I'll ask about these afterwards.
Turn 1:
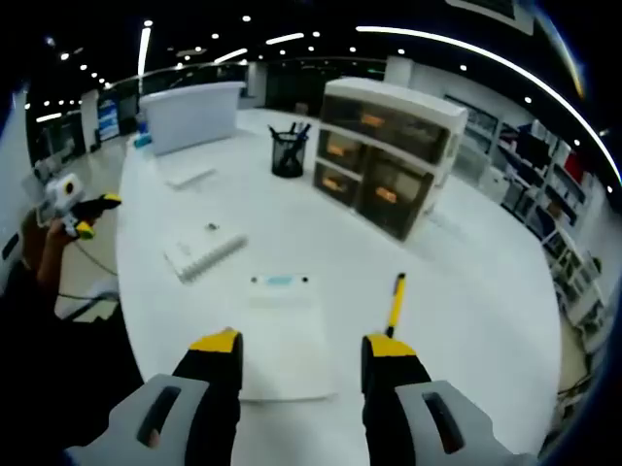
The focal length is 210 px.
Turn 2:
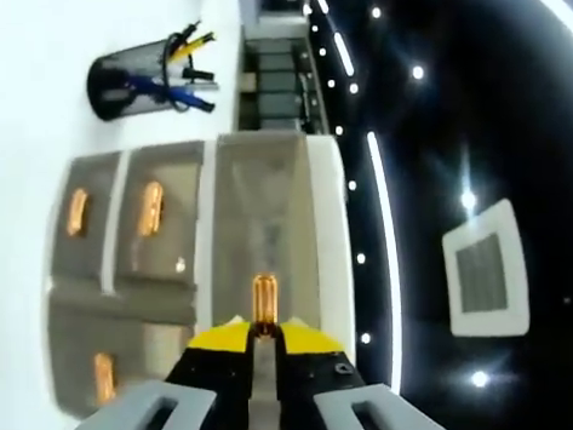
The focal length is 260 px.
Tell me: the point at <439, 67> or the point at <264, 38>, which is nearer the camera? point at <439, 67>
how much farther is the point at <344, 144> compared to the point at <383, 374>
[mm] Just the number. 1558
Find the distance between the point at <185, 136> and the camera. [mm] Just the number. 495
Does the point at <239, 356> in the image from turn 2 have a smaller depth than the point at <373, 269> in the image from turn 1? Yes
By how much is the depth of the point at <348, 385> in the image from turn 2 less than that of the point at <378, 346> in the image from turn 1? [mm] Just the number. 25
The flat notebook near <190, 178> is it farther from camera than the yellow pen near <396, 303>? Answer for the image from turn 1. Yes
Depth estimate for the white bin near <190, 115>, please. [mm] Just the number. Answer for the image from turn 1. 547
